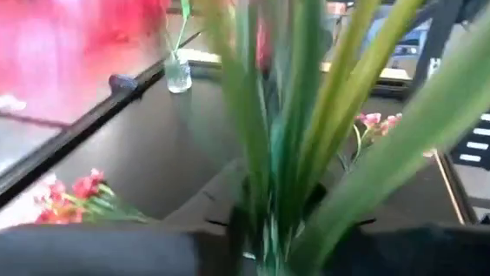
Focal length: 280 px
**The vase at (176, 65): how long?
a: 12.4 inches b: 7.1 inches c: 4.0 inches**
c

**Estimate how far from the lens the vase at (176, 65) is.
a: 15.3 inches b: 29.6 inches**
b

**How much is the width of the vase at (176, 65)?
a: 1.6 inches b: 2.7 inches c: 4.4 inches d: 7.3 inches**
b

